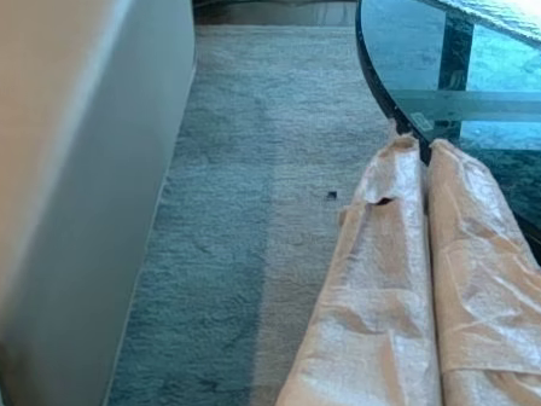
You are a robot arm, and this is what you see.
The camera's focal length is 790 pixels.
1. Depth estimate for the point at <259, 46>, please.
65 inches from the camera.
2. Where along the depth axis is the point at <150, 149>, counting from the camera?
Maybe 36 inches.
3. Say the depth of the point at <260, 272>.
Roughly 44 inches.
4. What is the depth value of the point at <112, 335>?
Close to 30 inches.
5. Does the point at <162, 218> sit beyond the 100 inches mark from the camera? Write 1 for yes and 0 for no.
0
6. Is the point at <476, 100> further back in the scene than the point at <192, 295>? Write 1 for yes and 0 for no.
0
